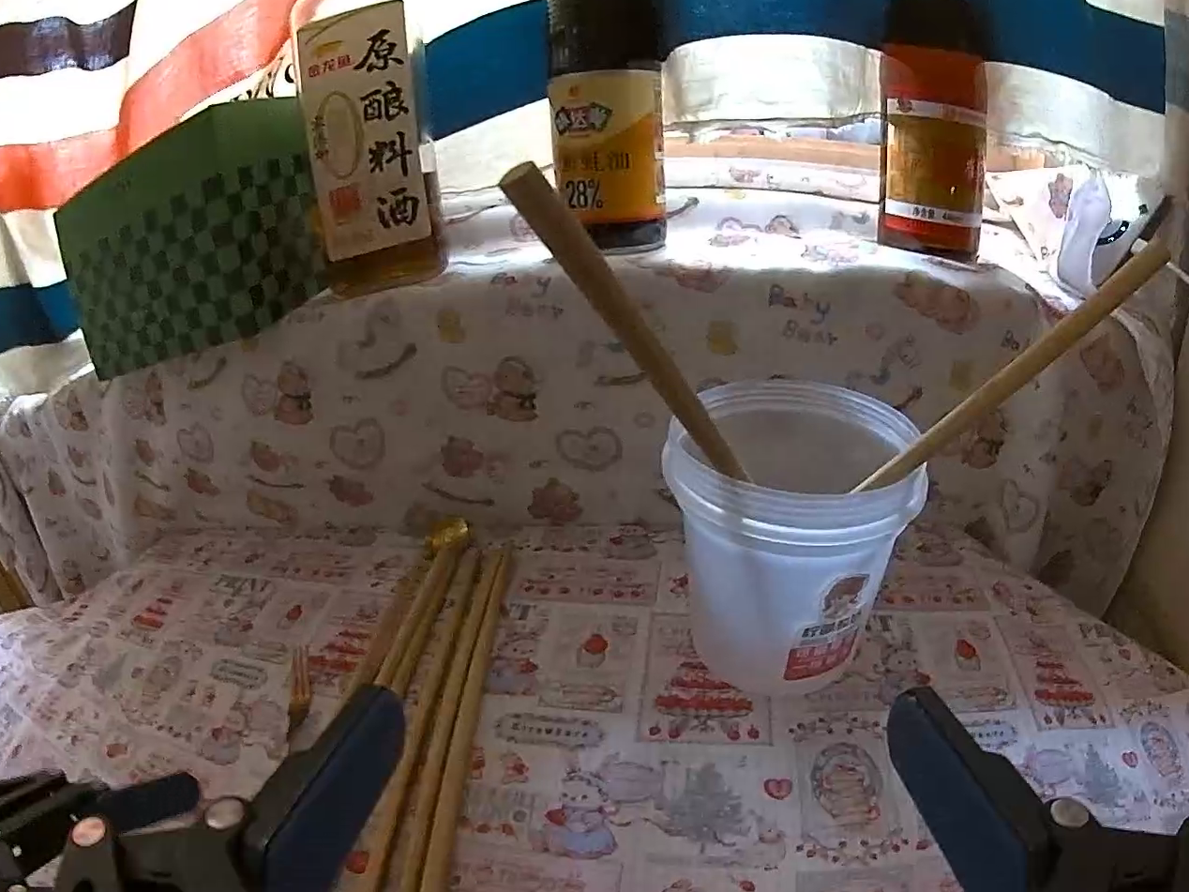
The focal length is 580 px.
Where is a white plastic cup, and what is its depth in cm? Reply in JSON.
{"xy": [784, 569], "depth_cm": 18.2}
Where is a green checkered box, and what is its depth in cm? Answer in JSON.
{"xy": [190, 243], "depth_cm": 20.0}
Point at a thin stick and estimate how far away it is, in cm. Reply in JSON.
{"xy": [1029, 362], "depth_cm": 13.3}
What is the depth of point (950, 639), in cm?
24.4
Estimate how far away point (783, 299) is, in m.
0.25
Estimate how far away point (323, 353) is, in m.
0.26
